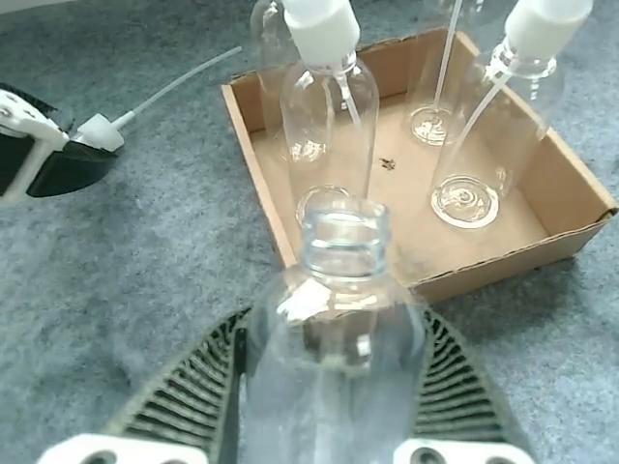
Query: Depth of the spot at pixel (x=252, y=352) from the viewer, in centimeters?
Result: Approximately 10.8 centimeters.
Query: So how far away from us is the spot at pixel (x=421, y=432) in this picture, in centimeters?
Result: Roughly 8.3 centimeters from the viewpoint.
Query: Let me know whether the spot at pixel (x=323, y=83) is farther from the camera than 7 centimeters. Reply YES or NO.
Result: YES.
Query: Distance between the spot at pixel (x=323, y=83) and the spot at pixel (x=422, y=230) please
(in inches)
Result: The distance is about 4.5 inches.
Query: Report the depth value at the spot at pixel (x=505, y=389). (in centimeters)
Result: It's roughly 20.1 centimeters from the lens.
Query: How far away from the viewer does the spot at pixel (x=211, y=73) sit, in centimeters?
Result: 32.7 centimeters.
